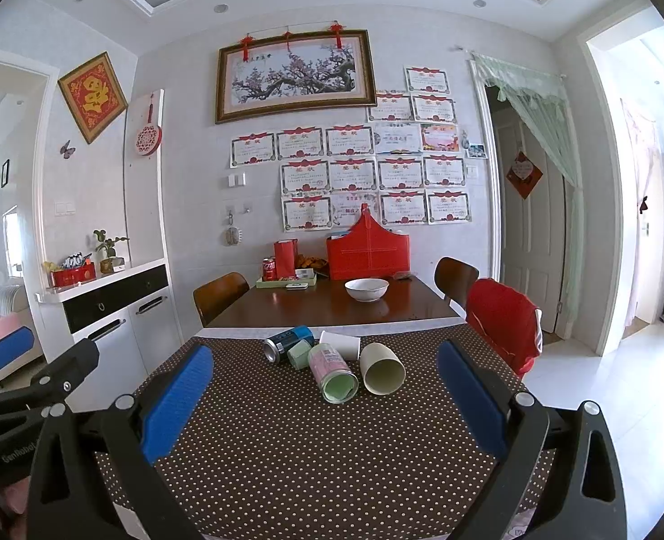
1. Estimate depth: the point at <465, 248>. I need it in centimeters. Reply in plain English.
The depth of the point at <465, 248> is 156.9 centimeters.
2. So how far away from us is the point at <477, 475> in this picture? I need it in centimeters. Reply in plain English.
The z-distance from the camera to the point at <477, 475> is 25.7 centimeters.
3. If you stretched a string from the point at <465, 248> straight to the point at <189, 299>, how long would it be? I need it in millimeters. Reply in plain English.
Measured in 3D, the distance from the point at <465, 248> to the point at <189, 299> is 1814 millimeters.
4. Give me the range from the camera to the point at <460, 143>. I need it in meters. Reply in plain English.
From the viewpoint of this photo, the point at <460, 143> is 1.440 meters away.
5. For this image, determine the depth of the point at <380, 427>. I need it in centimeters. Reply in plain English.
The estimated depth of the point at <380, 427> from the camera is 39.9 centimeters.
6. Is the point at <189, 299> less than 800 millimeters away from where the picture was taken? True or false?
False.
